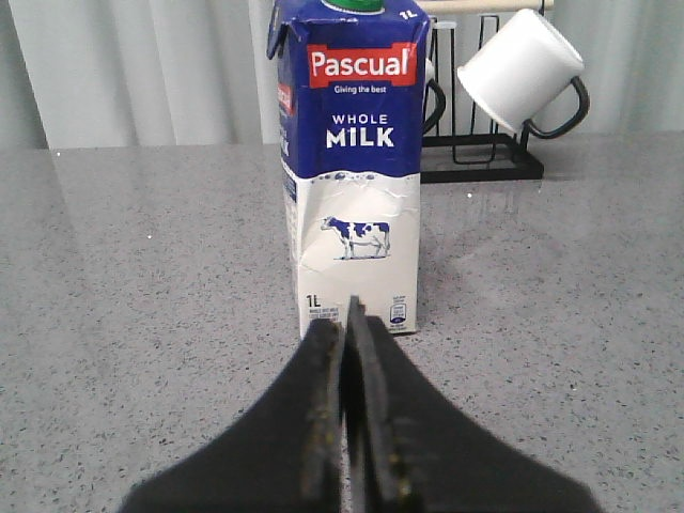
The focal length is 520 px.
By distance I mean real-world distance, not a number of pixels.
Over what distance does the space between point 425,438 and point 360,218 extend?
225 millimetres

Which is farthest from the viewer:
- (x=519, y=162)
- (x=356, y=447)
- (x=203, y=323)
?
(x=519, y=162)

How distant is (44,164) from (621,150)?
719mm

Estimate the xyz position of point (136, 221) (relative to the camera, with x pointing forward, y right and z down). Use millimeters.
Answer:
(507, -199, -11)

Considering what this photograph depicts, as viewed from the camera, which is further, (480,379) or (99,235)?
(99,235)

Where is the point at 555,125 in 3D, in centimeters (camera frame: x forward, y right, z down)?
(74.5, 30.0, -15.2)

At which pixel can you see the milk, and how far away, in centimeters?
(353, 161), 28.0 centimeters

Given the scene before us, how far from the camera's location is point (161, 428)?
0.908 feet

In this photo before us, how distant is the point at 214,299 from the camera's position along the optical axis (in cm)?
38.1

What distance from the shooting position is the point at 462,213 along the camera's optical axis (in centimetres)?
50.2

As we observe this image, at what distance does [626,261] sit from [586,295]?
68mm

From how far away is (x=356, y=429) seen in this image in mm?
97

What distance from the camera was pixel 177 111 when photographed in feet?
2.303

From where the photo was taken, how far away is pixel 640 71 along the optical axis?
2.336ft

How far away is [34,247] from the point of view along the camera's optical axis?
18.30 inches

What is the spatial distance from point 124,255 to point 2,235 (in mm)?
136

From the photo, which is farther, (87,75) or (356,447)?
(87,75)

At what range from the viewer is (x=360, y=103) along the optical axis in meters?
0.268
